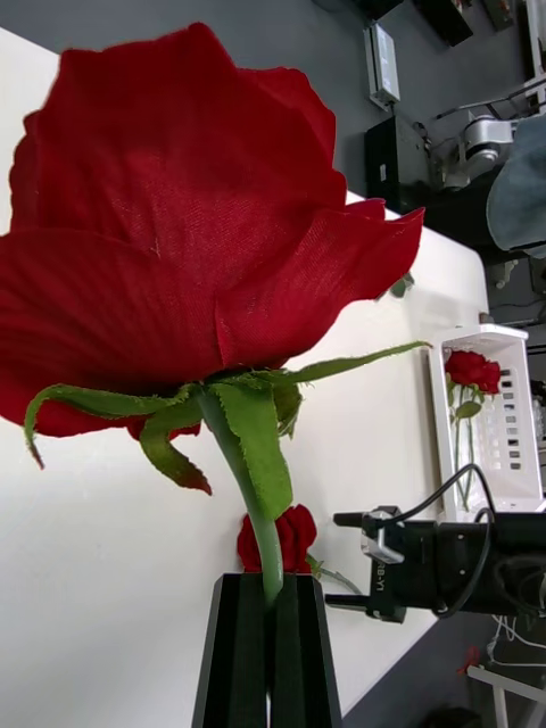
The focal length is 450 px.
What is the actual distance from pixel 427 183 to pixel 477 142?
0.483m

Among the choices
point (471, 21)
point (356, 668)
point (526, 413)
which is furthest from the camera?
point (471, 21)

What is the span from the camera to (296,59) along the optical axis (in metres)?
1.951

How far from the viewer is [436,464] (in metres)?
0.822

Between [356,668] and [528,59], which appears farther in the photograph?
[528,59]

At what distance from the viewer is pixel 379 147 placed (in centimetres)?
222.0

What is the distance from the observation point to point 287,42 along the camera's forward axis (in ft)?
6.291

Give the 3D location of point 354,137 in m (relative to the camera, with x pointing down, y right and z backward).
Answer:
(-1.144, 0.421, -2.229)

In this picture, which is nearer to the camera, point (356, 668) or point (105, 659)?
point (105, 659)

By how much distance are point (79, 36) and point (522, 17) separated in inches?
213.04

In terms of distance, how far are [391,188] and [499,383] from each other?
4.922ft

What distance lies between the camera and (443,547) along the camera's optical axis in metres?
0.456

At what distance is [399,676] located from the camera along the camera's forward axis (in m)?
1.938

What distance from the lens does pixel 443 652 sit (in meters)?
2.235

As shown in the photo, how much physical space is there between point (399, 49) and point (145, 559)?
10.678ft

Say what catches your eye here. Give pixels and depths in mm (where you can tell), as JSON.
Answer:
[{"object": "bloom", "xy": [192, 228]}, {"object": "red rose", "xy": [472, 371], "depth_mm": 827}]

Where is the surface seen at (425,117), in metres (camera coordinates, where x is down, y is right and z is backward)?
(-1.610, 1.013, -2.883)

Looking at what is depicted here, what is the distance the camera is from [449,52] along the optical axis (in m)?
3.341
